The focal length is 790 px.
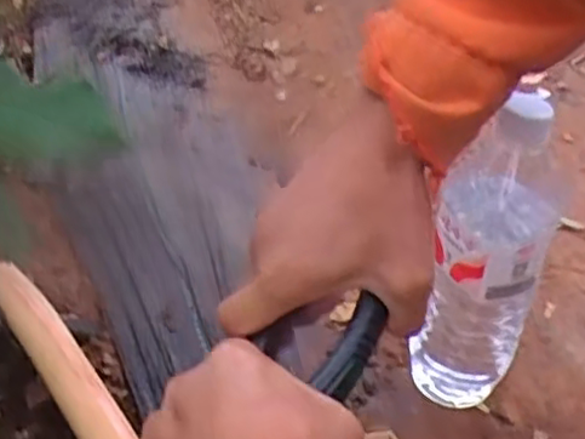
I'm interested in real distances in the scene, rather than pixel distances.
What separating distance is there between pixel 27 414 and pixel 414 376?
0.27 m

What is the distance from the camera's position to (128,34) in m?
0.88

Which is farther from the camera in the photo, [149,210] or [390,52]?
[149,210]

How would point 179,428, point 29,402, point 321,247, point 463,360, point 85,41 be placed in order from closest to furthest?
point 179,428
point 321,247
point 29,402
point 463,360
point 85,41

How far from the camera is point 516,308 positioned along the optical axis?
0.50 m

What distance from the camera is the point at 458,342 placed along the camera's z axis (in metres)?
0.53

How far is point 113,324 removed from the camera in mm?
548

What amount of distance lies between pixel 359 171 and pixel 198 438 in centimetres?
13.6

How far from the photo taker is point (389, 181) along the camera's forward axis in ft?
1.17

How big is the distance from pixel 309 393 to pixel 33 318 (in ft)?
0.67

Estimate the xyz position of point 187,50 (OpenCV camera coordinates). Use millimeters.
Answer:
(-115, -185, 865)

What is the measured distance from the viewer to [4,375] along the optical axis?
47.5cm

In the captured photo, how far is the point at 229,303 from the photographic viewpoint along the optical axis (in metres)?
0.39

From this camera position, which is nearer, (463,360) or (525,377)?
(463,360)

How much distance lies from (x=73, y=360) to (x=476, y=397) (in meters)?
0.28

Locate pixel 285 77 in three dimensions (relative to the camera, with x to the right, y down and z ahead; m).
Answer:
(-0.008, -0.163, 0.910)

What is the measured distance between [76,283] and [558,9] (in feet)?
1.24

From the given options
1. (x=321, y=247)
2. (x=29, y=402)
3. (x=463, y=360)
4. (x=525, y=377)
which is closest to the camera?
(x=321, y=247)

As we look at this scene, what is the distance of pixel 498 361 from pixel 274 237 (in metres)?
0.24

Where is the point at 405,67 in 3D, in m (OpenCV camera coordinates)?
(0.048, -0.065, 0.343)

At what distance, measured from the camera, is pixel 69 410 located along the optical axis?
45.1 centimetres

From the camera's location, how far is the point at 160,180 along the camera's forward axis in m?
0.68

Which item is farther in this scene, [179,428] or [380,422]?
[380,422]
